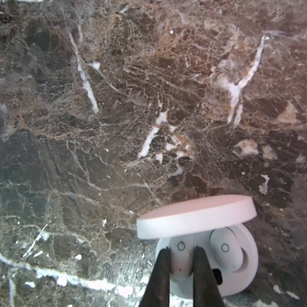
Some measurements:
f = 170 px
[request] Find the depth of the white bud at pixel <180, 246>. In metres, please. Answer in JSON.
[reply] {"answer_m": 0.087}
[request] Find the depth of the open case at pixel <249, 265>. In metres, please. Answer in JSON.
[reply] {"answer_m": 0.086}
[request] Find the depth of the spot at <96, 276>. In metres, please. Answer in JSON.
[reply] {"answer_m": 0.132}
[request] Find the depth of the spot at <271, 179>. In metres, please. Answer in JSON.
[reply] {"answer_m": 0.105}
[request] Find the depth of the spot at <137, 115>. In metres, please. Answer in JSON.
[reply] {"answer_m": 0.145}
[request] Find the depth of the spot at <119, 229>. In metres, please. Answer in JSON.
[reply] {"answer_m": 0.133}
